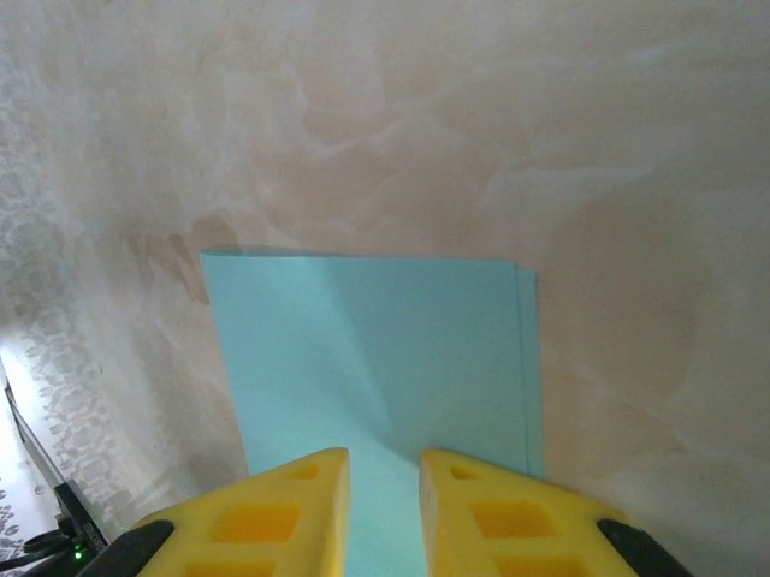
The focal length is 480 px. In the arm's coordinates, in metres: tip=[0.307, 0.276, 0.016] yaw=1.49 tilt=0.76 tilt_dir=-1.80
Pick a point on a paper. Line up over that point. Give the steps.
Paper: pixel (386, 360)
Going straight down, the gripper lands at: (405, 459)
Offset right in the image ≈ -0.005 m
Offset up in the image ≈ 0.022 m
Image right, in the arm's axes = (cos(yaw), sin(yaw)) = (cos(1.49), sin(1.49)) = (0.081, 0.997)
Image up, in the arm's axes = (-sin(yaw), cos(yaw)) = (-0.997, 0.081)
Move = offset right * image right + offset up * image up = -0.005 * (0.081, 0.997) + 0.022 * (-0.997, 0.081) = (-0.022, -0.003) m
New position = tip + move = (0.307, 0.276) + (-0.022, -0.003) = (0.285, 0.273) m
Length of the move = sqrt((-0.022)^2 + (-0.003)^2) = 0.022 m
Already lined up (within 0.02 m)? 0.022 >= 0.02, so no
